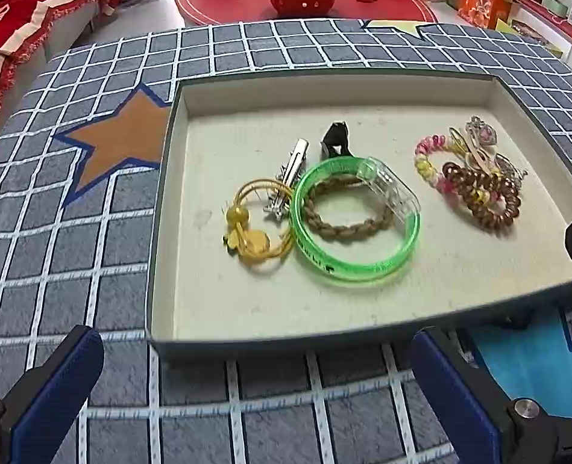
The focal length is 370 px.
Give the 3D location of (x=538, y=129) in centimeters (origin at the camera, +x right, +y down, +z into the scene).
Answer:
(21.3, -8.3, 25.0)

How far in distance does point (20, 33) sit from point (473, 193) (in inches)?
53.62

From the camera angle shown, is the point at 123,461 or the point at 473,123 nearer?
the point at 123,461

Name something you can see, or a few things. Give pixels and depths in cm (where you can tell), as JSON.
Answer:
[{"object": "red round table", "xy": [220, 3], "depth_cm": 80.1}, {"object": "brown coil hair tie", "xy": [482, 196]}, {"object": "green bangle", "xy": [307, 244]}, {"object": "yellow hair tie", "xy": [256, 226]}, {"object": "shallow cream tray", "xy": [374, 316]}, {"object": "silver clip", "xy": [289, 178], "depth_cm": 23.3}]

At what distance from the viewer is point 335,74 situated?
28.2 centimetres

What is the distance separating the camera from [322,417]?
158 mm

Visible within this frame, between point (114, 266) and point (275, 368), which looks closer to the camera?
point (275, 368)

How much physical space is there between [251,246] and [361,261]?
6.3 cm

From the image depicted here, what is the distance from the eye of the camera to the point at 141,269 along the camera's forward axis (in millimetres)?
205

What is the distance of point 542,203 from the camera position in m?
0.24

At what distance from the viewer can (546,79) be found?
1.232 ft

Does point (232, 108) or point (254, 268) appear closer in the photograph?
point (254, 268)

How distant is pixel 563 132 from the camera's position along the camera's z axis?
11.89 inches

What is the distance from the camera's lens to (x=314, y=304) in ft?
0.63

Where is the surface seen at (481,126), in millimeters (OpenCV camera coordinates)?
(164, -86, 272)

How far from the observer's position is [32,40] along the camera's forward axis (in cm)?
93.3

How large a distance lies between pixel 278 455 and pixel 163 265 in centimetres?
11.0

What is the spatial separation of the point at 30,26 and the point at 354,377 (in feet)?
4.77
